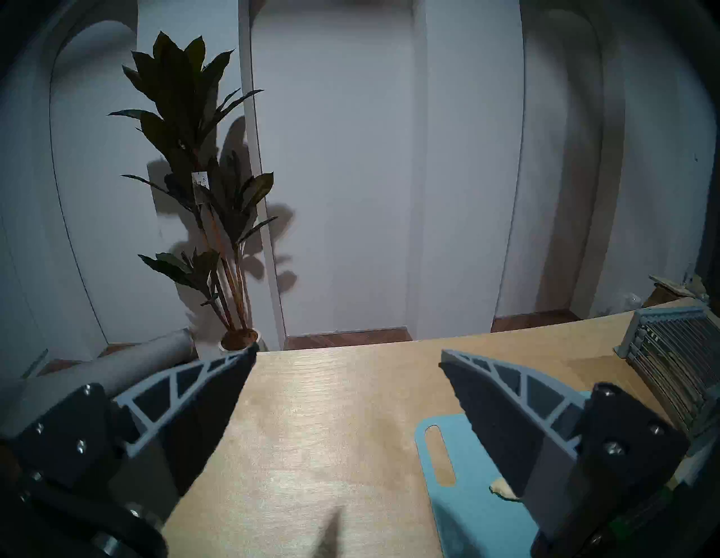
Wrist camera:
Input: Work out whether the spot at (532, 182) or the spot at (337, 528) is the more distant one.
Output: The spot at (532, 182) is further.
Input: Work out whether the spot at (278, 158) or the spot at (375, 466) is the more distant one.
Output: The spot at (278, 158) is further.
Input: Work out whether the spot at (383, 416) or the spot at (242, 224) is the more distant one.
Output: The spot at (242, 224) is further.
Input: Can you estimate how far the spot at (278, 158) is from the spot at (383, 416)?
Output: 136.1 centimetres
